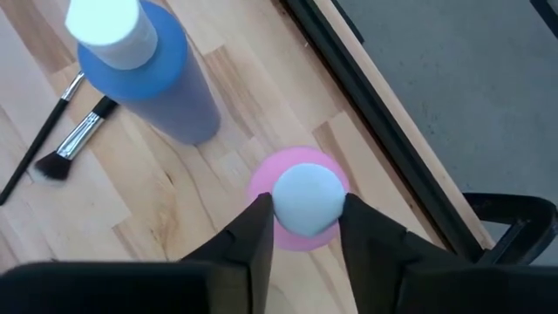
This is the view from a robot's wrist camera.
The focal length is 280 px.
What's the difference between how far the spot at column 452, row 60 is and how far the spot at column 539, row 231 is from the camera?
38.2 inches.

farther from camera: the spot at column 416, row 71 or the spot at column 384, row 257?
The spot at column 416, row 71.

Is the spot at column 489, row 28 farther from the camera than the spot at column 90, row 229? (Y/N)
Y.

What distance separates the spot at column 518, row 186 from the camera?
46.0 inches.

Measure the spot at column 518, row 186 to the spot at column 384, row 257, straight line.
57.7 inches.

